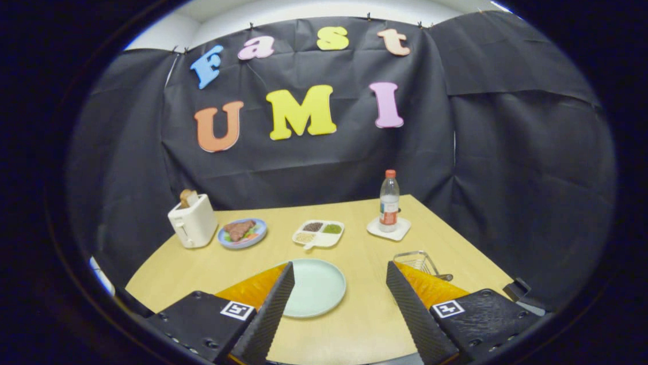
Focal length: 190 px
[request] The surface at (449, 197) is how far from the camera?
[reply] Somewhere near 38.0 in.
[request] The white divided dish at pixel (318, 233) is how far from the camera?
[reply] Somewhere near 24.0 in.
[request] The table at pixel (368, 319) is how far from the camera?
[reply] Somewhere near 9.8 in.
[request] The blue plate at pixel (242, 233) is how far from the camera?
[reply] Somewhere near 23.7 in.
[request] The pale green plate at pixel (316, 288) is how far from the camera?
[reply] Somewhere near 14.2 in.
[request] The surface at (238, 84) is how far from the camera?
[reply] Somewhere near 32.5 in.
